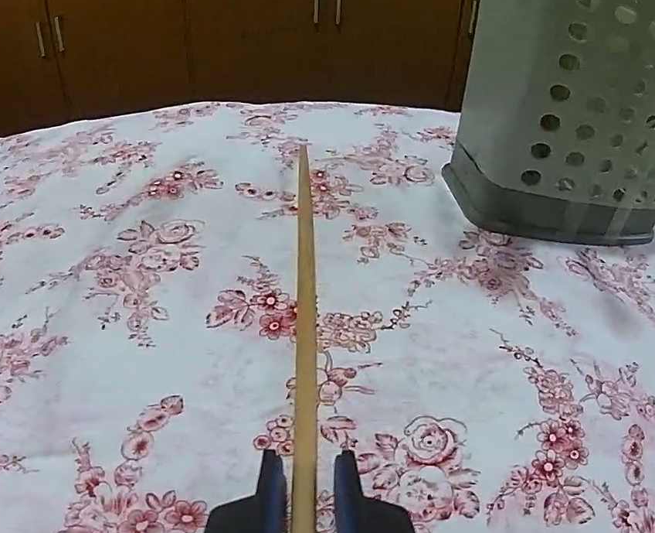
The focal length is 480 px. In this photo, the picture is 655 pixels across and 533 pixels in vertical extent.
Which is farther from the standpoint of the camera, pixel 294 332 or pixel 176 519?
pixel 294 332

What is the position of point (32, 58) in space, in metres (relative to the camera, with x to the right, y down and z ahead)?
(-0.828, -0.648, 1.090)

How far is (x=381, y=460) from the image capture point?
128 mm

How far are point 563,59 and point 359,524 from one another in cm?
18.5

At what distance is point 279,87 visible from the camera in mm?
1315

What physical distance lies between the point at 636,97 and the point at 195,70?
50.21 inches

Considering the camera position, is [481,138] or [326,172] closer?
[481,138]

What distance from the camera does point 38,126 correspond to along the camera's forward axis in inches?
48.76

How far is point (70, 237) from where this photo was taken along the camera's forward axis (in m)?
0.199

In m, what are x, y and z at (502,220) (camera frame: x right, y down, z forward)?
(0.085, -0.025, 0.221)

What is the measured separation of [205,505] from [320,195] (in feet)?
0.514

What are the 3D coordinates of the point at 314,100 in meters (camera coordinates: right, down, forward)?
(-0.034, -0.498, 1.357)

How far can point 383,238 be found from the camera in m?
0.208

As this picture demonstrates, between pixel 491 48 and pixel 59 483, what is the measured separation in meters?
0.237

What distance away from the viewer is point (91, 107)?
4.087 ft

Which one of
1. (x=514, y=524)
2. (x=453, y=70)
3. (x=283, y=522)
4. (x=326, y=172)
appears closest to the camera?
(x=283, y=522)

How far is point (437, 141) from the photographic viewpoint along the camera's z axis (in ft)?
0.940

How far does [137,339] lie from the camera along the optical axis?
156mm

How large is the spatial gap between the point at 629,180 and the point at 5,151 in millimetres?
383

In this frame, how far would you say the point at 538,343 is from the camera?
16.8 centimetres

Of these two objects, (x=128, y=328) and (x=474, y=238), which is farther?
(x=474, y=238)

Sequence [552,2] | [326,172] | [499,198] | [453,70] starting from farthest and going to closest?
1. [453,70]
2. [326,172]
3. [499,198]
4. [552,2]

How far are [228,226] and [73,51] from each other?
1.282 meters
